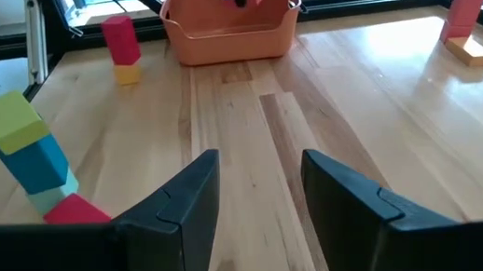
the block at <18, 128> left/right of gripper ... Left
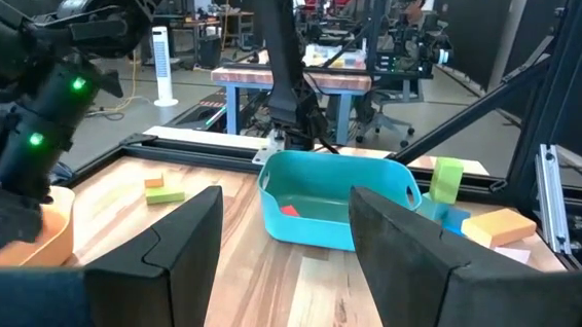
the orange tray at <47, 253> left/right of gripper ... Left
